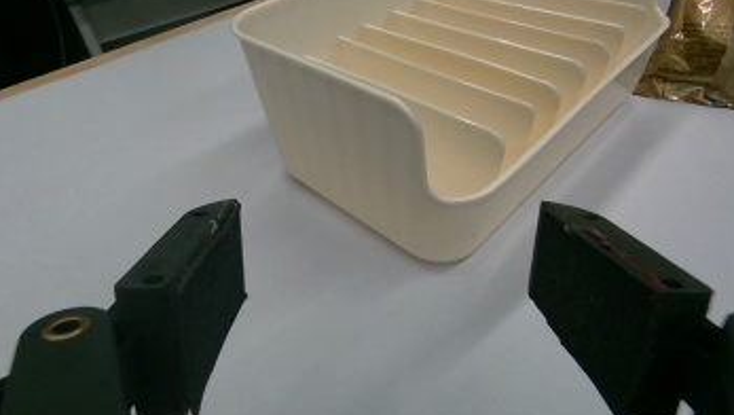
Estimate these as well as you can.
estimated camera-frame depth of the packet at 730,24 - 30.2 cm
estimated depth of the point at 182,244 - 7.6 cm
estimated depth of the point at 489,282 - 21.4 cm
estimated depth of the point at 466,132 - 20.2 cm
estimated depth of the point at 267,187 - 26.9 cm
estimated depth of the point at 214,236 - 8.1 cm
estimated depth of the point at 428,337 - 19.5 cm
